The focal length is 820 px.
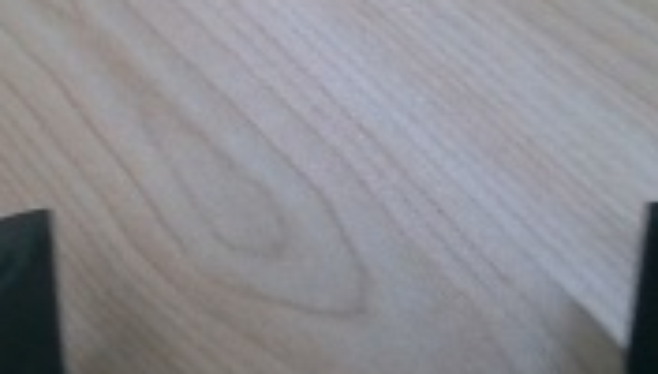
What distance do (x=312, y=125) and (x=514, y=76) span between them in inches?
1.28

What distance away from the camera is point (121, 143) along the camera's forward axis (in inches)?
4.71

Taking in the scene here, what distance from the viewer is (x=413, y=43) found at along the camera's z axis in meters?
0.131

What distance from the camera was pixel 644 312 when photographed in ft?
0.286

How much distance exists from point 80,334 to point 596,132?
80 mm

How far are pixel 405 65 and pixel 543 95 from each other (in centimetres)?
2.1

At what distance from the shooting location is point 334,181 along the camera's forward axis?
0.387 feet

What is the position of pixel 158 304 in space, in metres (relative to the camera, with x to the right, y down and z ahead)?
(-0.023, 0.016, 0.108)

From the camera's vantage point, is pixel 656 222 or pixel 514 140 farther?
pixel 514 140

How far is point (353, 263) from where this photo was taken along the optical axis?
0.112m

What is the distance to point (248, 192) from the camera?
0.383ft

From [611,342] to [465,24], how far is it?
0.055 m

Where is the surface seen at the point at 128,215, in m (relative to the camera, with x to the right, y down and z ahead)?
(-0.029, 0.004, 0.114)

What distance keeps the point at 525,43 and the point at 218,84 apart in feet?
0.161

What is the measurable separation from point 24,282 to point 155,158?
0.044 meters

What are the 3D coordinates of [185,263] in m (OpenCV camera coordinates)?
(-0.020, 0.011, 0.111)

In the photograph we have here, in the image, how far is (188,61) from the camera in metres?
0.127

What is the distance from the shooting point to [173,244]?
11.2 centimetres

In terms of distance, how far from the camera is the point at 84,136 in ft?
0.394

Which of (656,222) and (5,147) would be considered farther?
(5,147)
